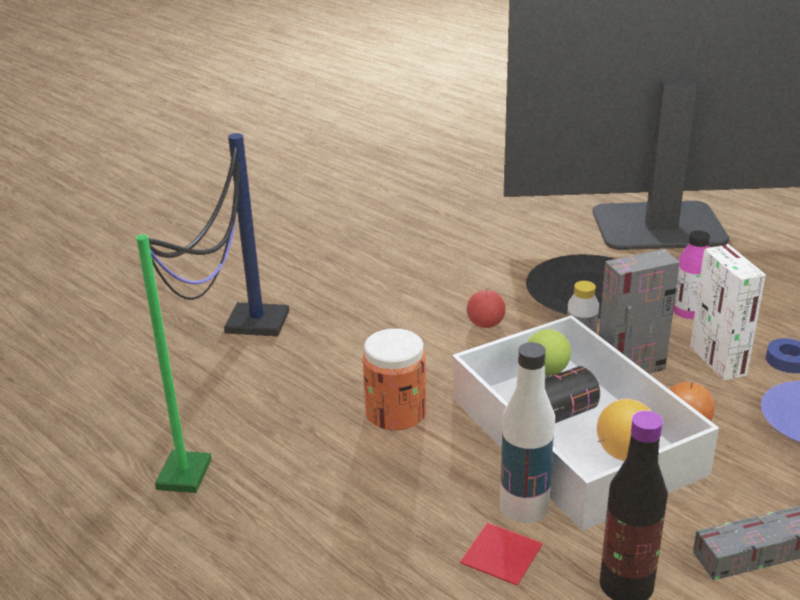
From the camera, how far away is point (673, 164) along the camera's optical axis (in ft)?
5.797

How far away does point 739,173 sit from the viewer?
1808mm

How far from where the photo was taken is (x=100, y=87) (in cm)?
259.5

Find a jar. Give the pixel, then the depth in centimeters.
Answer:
(394, 379), 132.7 centimeters

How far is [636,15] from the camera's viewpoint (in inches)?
65.23

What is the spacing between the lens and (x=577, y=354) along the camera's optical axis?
1480 millimetres

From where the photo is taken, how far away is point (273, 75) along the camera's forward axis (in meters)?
2.638

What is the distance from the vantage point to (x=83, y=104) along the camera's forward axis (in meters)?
2.492

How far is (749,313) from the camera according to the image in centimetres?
140.4

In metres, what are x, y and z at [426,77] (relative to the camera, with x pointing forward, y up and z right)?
(2.594, 0.567, 0.067)

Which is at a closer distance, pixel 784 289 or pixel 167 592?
pixel 167 592

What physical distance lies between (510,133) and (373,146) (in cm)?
52.6

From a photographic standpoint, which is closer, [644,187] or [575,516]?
[575,516]

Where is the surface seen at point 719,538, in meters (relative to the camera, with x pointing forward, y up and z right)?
(1.143, -0.268, 0.359)

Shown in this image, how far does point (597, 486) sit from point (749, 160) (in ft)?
2.821

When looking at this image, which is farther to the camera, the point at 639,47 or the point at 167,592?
the point at 639,47

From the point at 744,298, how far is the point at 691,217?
510mm

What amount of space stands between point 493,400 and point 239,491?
0.345 m
